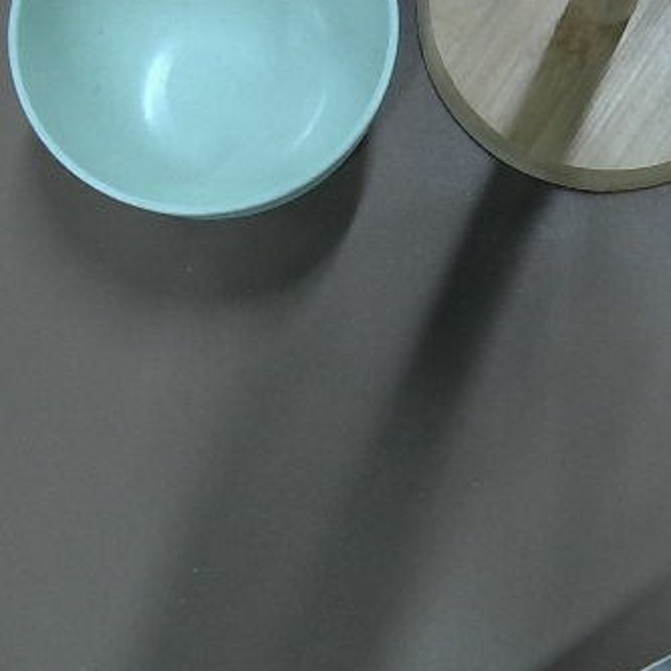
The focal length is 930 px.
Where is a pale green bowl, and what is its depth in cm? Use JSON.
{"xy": [202, 27], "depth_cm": 36.7}
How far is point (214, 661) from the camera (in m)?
0.34
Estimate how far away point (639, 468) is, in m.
0.35
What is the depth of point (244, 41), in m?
0.37
